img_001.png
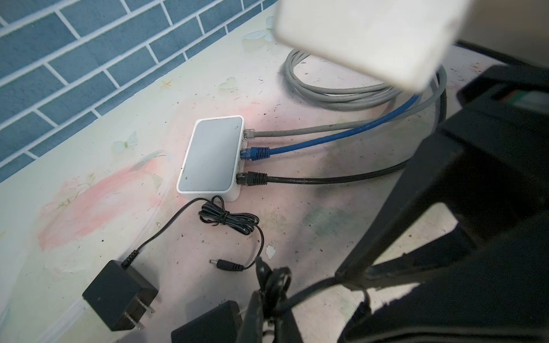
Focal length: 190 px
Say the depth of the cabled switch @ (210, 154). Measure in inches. ~9.2 in.
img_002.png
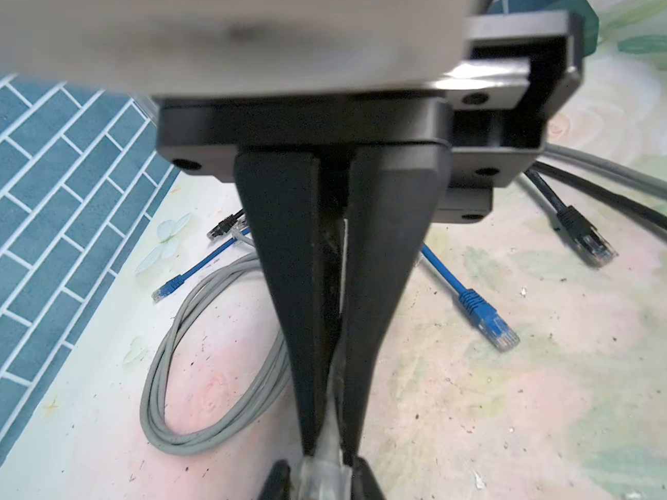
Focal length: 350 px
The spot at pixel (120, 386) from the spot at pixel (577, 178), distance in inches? ~18.5 in.
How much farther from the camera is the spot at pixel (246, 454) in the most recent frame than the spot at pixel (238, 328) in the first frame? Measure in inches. 4.3 in.
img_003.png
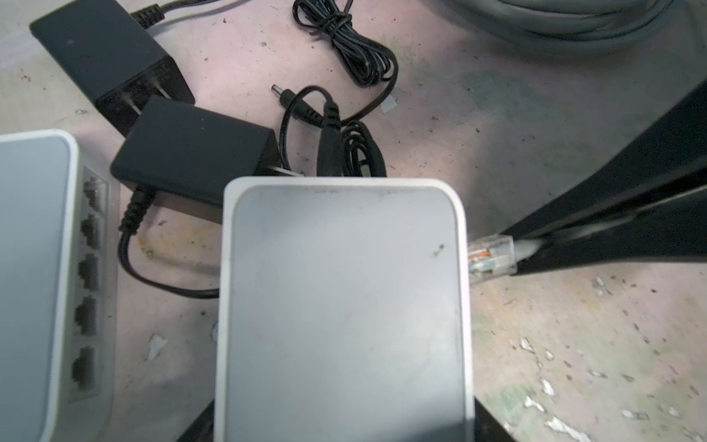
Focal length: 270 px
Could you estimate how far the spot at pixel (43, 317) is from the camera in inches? ~3.1 in.
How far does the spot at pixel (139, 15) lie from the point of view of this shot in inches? ~5.3 in.
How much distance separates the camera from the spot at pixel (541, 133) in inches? ~6.0 in.
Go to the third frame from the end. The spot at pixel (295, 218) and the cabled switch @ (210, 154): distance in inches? ~4.9 in.
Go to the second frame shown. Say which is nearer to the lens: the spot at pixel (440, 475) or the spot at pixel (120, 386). The spot at pixel (440, 475).
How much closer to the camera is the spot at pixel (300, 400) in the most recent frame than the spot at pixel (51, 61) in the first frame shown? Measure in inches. 9.6 in.
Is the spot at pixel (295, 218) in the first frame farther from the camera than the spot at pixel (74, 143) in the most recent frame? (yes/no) Yes.
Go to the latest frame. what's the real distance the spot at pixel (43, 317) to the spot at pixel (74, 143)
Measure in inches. ~2.3 in.
